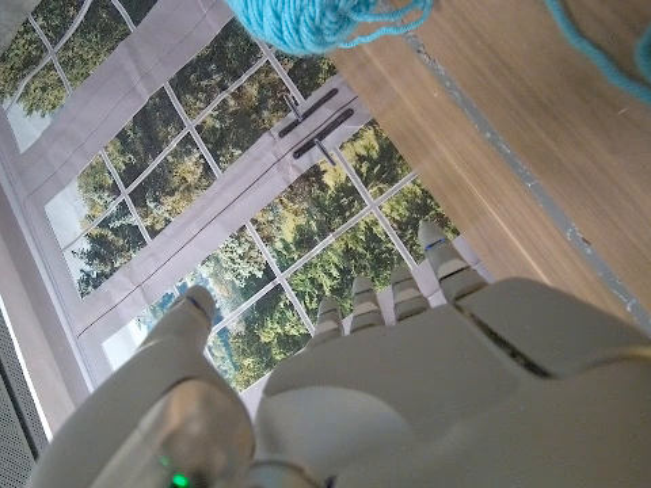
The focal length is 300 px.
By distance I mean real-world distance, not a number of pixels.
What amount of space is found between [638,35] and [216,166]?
22.16 inches

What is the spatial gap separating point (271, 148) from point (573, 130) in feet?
1.503

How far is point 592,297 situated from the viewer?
0.834 feet

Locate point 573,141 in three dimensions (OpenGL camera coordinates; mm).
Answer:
(133, 51, -172)

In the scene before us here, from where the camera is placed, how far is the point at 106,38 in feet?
2.149

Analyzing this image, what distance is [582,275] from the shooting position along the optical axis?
0.814 ft

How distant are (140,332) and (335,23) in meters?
0.621

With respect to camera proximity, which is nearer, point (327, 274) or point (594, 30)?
point (594, 30)

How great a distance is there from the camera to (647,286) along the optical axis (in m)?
0.190

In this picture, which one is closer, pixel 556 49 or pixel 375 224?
pixel 556 49

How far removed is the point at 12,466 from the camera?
972mm

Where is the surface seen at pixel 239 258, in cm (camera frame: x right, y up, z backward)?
(-16.2, -2.5, -55.2)

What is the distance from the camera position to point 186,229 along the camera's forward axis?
579 mm

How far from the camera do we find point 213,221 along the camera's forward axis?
567 millimetres

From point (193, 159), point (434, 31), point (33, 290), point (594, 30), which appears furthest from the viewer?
point (33, 290)

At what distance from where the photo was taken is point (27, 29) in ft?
2.312

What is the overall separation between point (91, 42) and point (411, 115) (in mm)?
753

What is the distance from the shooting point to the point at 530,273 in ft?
1.105

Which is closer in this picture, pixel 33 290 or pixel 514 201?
pixel 514 201

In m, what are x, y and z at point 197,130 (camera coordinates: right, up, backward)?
(-0.255, 0.205, -0.587)

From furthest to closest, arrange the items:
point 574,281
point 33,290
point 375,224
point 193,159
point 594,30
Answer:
1. point 33,290
2. point 193,159
3. point 375,224
4. point 574,281
5. point 594,30

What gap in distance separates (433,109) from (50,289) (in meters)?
0.827

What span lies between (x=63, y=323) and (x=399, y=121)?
2.534ft
